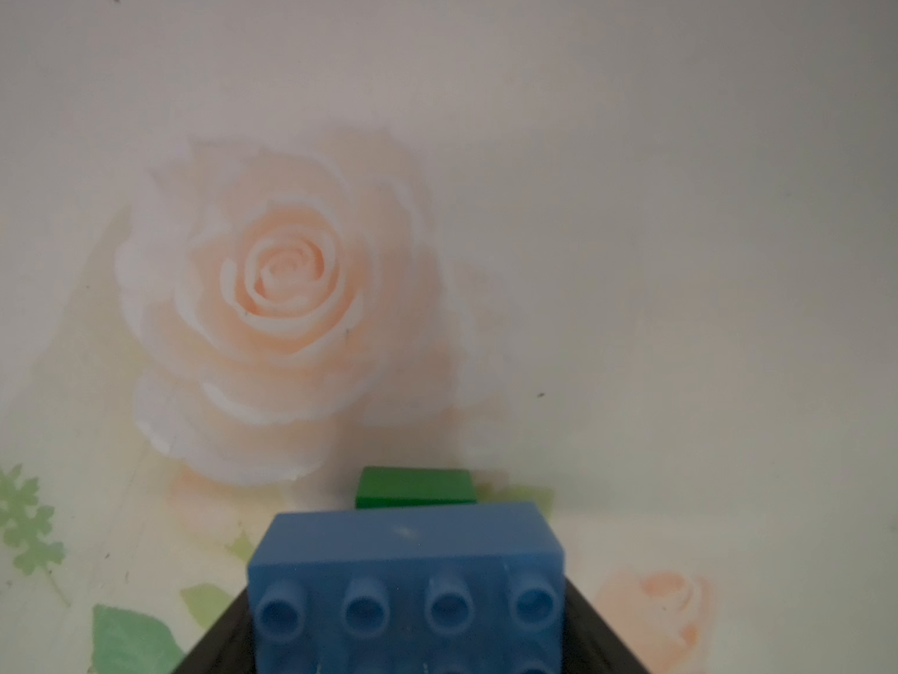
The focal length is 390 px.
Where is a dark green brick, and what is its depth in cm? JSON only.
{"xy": [389, 485], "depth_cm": 11.4}
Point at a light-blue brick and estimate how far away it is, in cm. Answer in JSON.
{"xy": [405, 602], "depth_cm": 8.0}
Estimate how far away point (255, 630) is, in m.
0.077
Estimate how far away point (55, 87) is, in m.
0.110
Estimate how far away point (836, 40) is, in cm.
10.5
